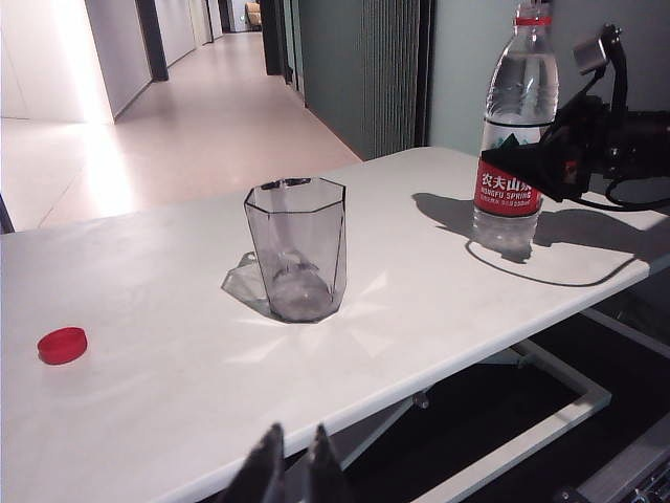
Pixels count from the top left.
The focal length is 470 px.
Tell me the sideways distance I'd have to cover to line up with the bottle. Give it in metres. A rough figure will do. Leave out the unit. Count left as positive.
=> -0.17
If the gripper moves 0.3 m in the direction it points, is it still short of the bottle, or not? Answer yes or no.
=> Yes.
